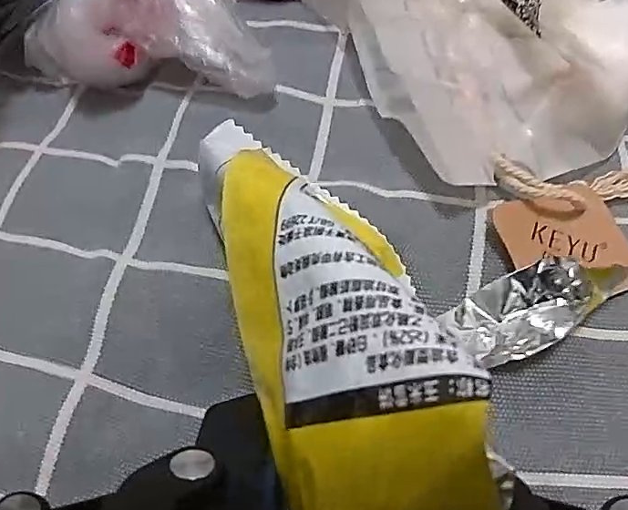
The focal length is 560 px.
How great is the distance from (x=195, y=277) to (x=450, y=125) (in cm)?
8.1

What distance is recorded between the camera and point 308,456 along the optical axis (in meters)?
0.067

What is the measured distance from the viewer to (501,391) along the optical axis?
0.119 metres

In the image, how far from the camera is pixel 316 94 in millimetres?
183

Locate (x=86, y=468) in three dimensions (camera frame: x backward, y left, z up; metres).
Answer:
(-0.115, 0.052, -0.049)

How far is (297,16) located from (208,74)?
53 millimetres

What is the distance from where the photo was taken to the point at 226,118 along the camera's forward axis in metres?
0.179

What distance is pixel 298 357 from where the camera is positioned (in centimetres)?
7.4

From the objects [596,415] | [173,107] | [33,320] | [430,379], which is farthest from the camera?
[173,107]

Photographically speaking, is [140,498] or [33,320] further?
[33,320]

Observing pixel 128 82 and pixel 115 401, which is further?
pixel 128 82

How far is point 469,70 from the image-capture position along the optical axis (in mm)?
159

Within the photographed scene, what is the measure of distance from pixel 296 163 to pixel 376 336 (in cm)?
10.2

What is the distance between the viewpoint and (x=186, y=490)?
2.94 inches

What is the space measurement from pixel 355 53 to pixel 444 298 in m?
0.103

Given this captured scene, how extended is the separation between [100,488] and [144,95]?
134 mm

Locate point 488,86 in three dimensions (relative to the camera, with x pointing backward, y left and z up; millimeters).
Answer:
(-158, -52, 50)

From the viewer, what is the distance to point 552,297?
0.130m

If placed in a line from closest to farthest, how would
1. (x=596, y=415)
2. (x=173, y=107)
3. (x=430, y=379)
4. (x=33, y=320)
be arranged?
1. (x=430, y=379)
2. (x=596, y=415)
3. (x=33, y=320)
4. (x=173, y=107)

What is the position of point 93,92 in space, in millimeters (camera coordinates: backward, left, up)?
(-192, 83, 60)

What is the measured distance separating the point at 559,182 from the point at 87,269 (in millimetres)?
137

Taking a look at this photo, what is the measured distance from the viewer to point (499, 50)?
16.1cm

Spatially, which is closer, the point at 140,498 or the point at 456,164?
the point at 140,498
